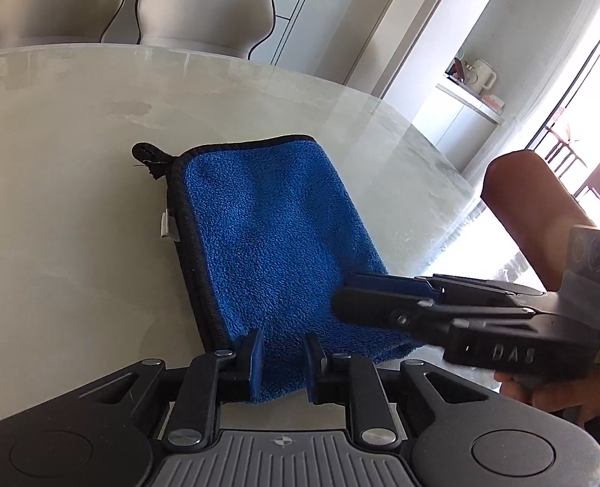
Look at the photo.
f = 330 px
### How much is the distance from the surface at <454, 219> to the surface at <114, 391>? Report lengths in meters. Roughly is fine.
about 0.44 m

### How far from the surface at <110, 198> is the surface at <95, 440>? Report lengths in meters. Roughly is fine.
about 0.20 m

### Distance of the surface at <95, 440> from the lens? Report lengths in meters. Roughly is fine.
about 0.05 m

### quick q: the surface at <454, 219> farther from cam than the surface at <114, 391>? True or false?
true

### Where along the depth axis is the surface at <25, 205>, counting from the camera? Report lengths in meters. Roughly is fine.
about 0.17 m

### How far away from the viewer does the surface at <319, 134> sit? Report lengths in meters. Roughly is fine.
about 0.41 m

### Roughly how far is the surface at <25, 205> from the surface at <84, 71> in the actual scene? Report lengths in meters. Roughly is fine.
about 0.26 m

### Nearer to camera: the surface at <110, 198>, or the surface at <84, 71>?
the surface at <110, 198>

